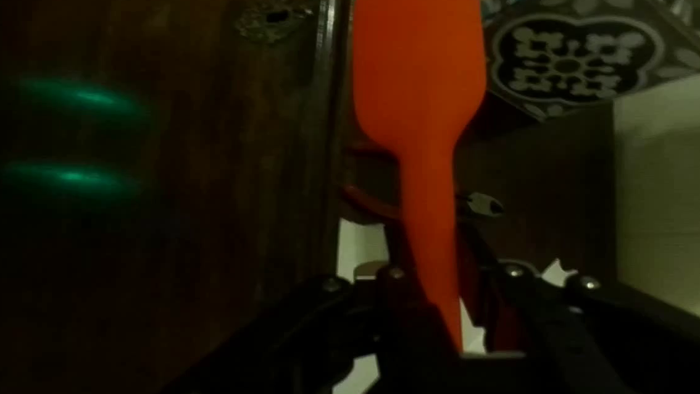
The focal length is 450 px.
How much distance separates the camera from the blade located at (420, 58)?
Roughly 17.8 cm.
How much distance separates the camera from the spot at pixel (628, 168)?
Roughly 37.8 cm.
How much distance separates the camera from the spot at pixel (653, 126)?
Roughly 37.0 cm.
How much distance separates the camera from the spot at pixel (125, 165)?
Roughly 32.1 cm.
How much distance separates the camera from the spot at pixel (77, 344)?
Roughly 31.0 cm.
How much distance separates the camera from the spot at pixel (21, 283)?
Roughly 33.5 cm.
